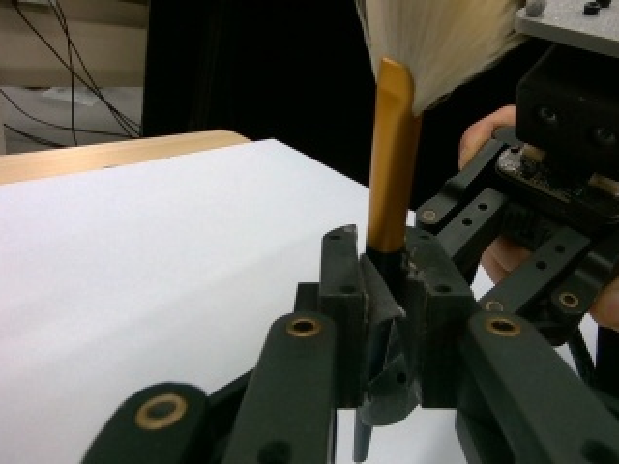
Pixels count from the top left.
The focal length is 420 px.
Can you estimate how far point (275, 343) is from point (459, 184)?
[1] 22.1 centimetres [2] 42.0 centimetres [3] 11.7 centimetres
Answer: [3]
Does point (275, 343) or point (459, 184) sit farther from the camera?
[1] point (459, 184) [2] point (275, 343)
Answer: [1]
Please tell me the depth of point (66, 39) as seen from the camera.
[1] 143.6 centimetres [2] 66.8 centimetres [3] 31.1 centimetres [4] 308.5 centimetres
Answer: [1]
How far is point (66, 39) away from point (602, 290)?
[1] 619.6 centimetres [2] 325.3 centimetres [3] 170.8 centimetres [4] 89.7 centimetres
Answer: [3]
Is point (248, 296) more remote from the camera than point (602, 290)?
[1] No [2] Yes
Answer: [2]
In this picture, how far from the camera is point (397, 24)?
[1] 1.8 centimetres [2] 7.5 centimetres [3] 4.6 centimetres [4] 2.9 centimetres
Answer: [2]
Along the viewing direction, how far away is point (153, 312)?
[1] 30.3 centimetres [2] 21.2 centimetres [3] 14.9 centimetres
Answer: [1]
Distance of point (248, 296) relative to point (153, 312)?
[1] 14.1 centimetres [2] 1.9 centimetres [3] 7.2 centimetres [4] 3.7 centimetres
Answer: [3]
